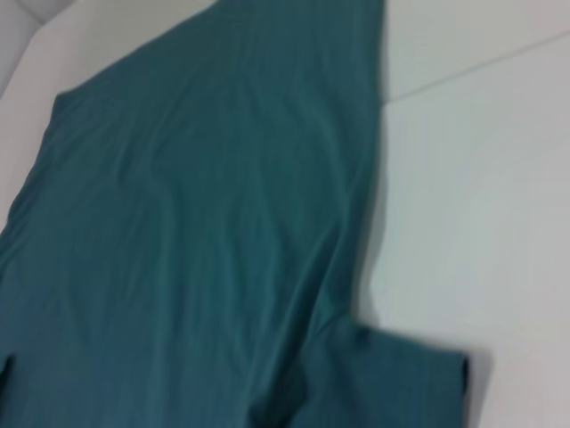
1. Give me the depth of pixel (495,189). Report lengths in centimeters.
Maybe 30 cm.
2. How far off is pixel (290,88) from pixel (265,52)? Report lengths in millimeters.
Estimated: 79 mm.
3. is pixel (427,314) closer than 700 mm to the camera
Yes.
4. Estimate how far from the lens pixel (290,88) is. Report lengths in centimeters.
I'd say 47 cm.
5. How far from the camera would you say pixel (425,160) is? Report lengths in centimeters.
It's roughly 34 cm from the lens.
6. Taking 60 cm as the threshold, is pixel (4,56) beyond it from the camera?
Yes.
